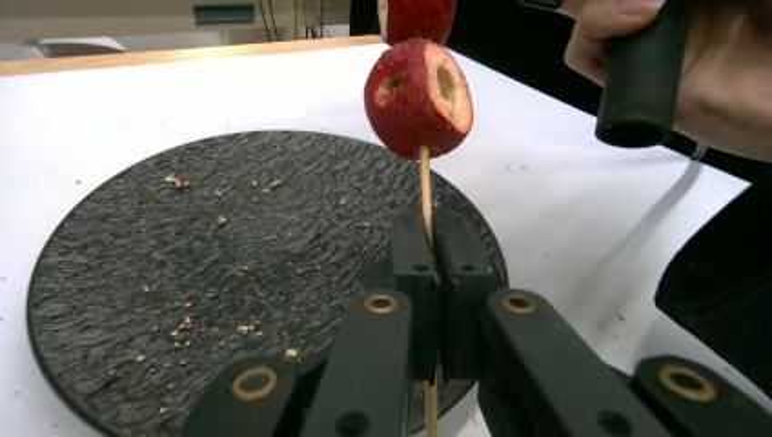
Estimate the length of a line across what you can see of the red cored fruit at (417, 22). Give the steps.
Actual size ≈ 2.2 cm
Edge pixels: (379, 22), (452, 22)
Apparent size = 452 − 379 = 73 px
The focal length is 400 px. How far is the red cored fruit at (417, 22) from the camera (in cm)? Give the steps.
Distance = focal length × actual size ÷ apparent size = 400 × 2.2 ÷ 73 = 12.1 cm
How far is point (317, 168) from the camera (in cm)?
25.7
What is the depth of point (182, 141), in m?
0.282
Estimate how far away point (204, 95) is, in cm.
34.3
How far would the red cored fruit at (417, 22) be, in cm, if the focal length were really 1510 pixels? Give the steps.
Distance = focal length × actual size ÷ apparent size = 1510 × 2.2 ÷ 73 = 45.5 cm
